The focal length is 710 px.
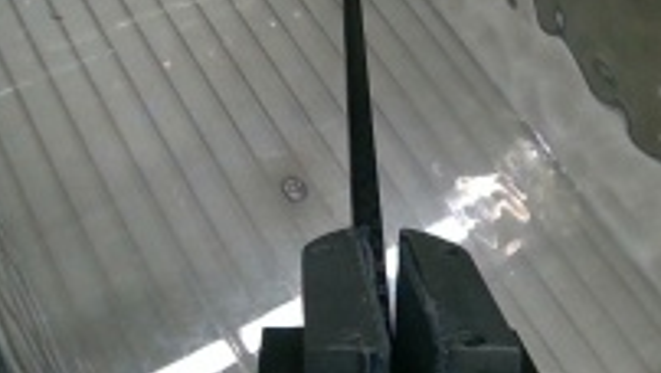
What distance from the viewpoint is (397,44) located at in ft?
0.759

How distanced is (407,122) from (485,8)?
1.62 inches

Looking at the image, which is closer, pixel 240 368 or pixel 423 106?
pixel 240 368

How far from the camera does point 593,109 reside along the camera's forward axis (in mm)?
193

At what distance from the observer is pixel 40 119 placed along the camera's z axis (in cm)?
20.9

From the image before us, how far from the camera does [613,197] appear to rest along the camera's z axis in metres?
0.198

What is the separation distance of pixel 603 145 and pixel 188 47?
0.126 meters

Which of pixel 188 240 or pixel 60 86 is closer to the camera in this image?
pixel 188 240

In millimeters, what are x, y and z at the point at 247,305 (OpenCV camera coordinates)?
(-22, 32, 186)

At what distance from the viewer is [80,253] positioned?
19.0 centimetres

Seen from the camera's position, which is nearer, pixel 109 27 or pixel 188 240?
pixel 188 240

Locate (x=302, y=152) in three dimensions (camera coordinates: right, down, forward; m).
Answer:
(-0.008, -0.010, 0.210)

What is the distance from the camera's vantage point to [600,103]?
19.1cm

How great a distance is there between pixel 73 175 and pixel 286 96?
0.218 feet

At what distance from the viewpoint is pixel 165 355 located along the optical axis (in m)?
0.179

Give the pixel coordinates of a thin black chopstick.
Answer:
(355, 83)

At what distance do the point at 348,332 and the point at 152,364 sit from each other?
11.1 centimetres

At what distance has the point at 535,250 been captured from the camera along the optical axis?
0.201 m
